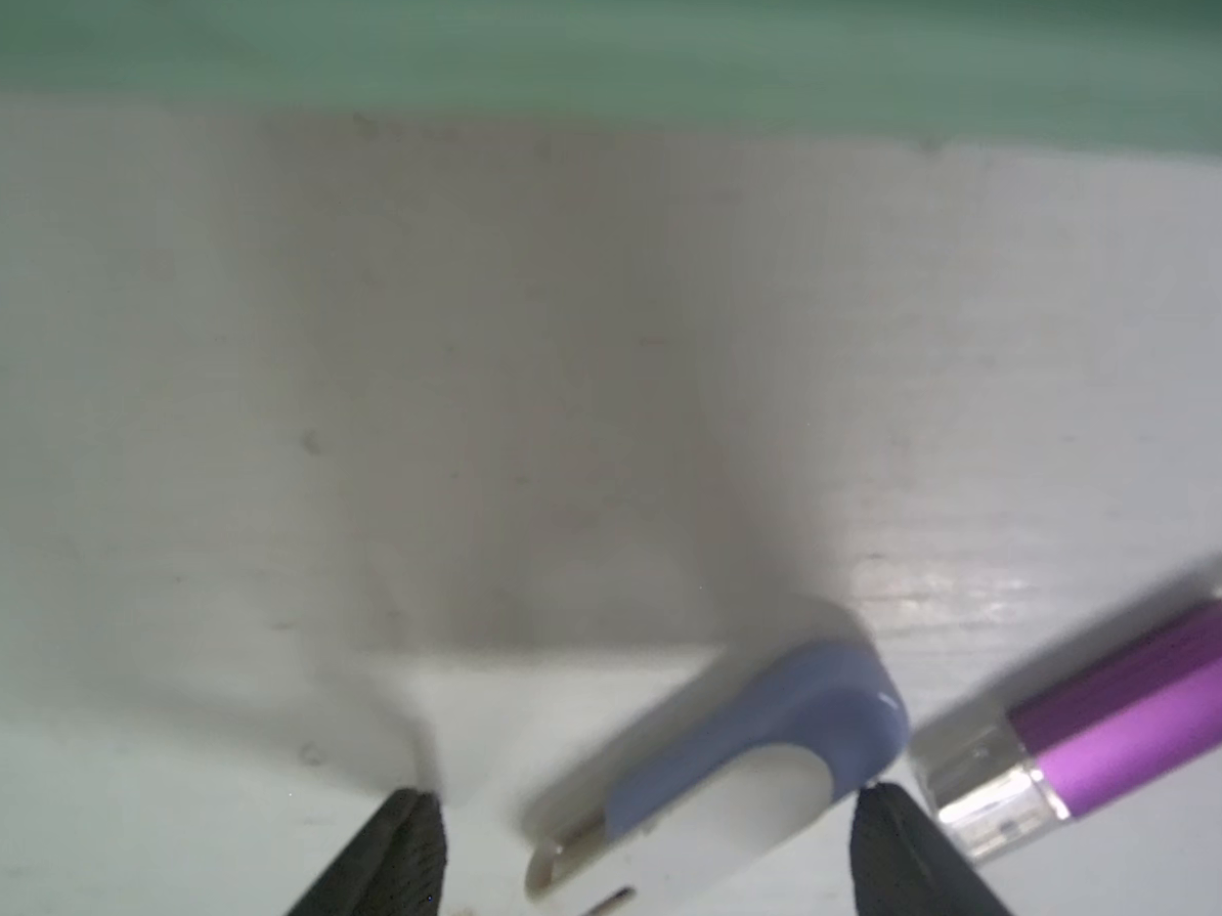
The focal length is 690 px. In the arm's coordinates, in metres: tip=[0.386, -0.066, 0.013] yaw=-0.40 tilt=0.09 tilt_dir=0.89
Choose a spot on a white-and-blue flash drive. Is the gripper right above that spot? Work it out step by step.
White-and-blue flash drive: pixel (724, 800)
Going straight down, the gripper lands at: (658, 818)
Offset right in the picture ≈ 0.009 m
Offset up in the picture ≈ 0.006 m
Picture right, in the arm's axes = (cos(yaw), sin(yaw)) = (cos(-0.40), sin(-0.40)) = (0.921, -0.389)
Picture up, in the arm's axes = (-sin(yaw), cos(yaw)) = (0.389, 0.921)
Move = offset right * picture right + offset up * picture up = 0.009 * (0.921, -0.389) + 0.006 * (0.389, 0.921) = (0.011, 0.002) m
Target = tip + move = (0.386, -0.066) + (0.011, 0.002) = (0.397, -0.064) m
Length of the move = sqrt(0.011^2 + 0.002^2) = 0.011 m
Lined up (within 0.02 m)? 0.011 < 0.02, so yes
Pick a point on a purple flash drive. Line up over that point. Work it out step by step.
Purple flash drive: pixel (1157, 706)
Going straight down, the gripper lands at: (658, 818)
Offset right in the picture ≈ 0.064 m
Offset up in the picture ≈ 0.019 m
Picture right, in the arm's axes = (cos(yaw), sin(yaw)) = (cos(-0.40), sin(-0.40)) = (0.921, -0.389)
Picture up, in the arm's axes = (-sin(yaw), cos(yaw)) = (0.389, 0.921)
Move = offset right * picture right + offset up * picture up = 0.064 * (0.921, -0.389) + 0.019 * (0.389, 0.921) = (0.066, -0.007) m
Target = tip + move = (0.386, -0.066) + (0.066, -0.007) = (0.452, -0.073) m
Length of the move = sqrt(0.066^2 + (-0.007)^2) = 0.066 m
Lined up before the move (within 0.02 m)? 0.066 >= 0.02, so no
